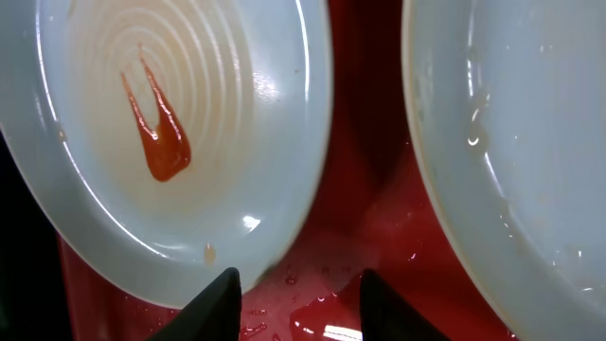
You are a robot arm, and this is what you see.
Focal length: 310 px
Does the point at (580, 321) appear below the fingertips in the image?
Yes.
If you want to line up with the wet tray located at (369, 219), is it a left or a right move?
Right.
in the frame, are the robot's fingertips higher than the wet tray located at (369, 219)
No.
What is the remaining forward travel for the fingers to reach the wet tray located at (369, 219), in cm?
1.5 cm.
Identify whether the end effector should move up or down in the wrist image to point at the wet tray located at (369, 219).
Up.
